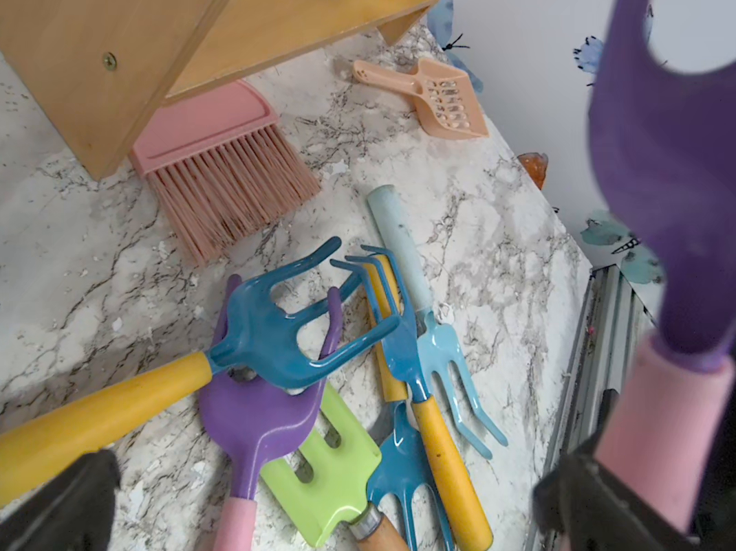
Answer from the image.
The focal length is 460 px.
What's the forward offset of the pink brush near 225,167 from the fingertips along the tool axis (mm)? 239 millimeters
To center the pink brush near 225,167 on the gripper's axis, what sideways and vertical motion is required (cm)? left: 7.5 centimeters, down: 2.9 centimeters
